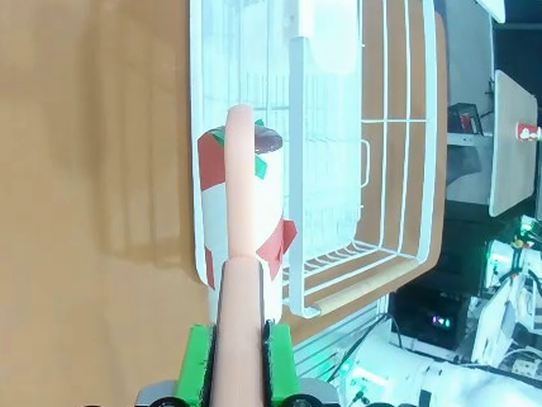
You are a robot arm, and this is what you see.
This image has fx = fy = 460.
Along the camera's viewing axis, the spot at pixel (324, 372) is 90.0cm out.
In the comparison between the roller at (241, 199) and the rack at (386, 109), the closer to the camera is the roller.
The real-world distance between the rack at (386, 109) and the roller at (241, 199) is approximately 66.1cm.
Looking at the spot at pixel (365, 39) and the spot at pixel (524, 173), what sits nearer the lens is the spot at pixel (365, 39).
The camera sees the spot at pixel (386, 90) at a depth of 76.6cm.
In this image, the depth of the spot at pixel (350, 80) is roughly 67.7cm.
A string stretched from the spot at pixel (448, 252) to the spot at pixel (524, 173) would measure 74.1cm.
